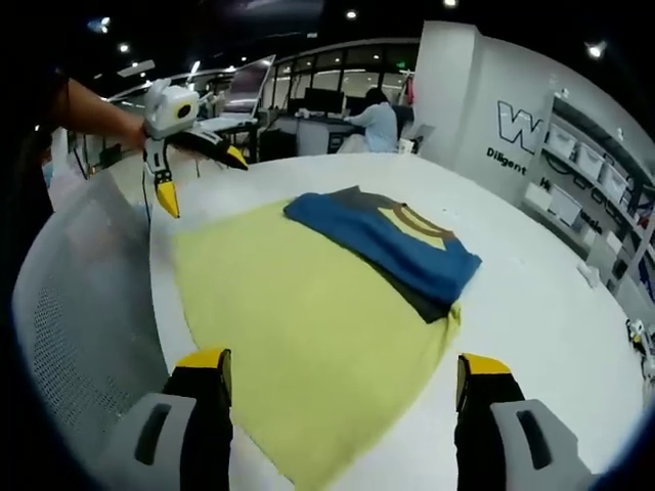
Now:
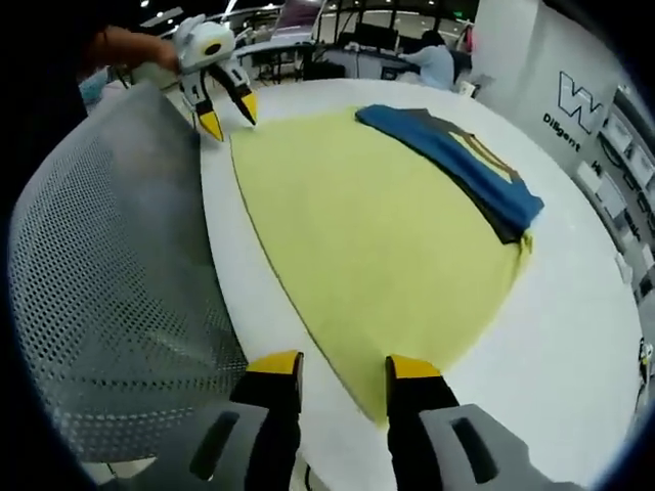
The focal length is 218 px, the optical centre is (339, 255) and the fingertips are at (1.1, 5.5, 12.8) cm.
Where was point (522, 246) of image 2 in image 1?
[449, 320]
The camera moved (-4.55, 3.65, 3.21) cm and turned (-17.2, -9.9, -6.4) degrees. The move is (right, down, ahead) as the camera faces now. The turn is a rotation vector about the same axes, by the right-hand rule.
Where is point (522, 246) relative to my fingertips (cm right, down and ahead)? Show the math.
Match in image 1: (449, 320)
Lens distortion: too large to triangulate
Depth by eye ≈ 17.9 cm
Right of the camera ≈ 20.5 cm
Down from the camera ≈ -1.1 cm
From the fingertips = (right, down, depth) - fingertips = (20.5, -1.1, 17.9) - (1.1, 5.5, 12.8) = (19.4, -6.6, 5.1) cm
Would the fingertips close on that exact spot? no
